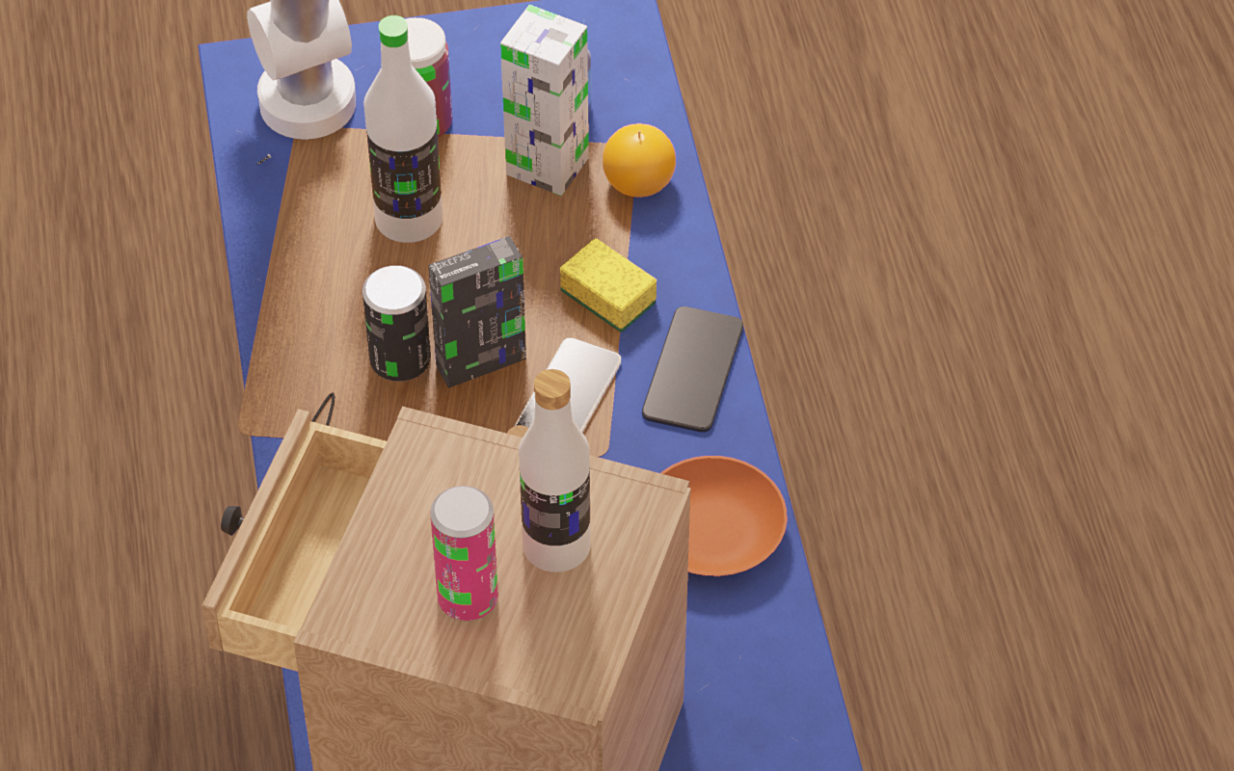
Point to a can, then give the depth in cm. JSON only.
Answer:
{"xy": [396, 323], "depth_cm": 312.4}

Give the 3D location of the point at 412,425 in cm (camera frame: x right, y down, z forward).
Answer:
(-18.6, 3.6, 272.3)

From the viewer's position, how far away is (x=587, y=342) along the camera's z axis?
10.629 feet

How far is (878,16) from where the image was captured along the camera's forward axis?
4.616 meters

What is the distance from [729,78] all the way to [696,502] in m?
1.548

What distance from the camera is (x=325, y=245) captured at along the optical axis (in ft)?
10.907

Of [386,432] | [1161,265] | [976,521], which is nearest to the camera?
[386,432]

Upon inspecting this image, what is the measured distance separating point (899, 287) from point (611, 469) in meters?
1.658

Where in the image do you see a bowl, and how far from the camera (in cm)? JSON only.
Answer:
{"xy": [730, 514], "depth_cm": 309.7}

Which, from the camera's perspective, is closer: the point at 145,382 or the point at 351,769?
the point at 351,769

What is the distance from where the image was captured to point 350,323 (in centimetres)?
325.6

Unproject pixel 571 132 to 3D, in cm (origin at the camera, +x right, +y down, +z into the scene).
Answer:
(-5.1, -28.0, 331.8)

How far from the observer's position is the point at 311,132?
340.9cm

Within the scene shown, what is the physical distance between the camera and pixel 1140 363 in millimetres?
4199

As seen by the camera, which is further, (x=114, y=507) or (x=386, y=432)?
(x=114, y=507)

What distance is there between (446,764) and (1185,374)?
1829 millimetres

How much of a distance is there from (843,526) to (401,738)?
1.468 meters

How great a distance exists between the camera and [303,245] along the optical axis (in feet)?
10.907

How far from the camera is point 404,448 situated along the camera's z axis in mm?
2707
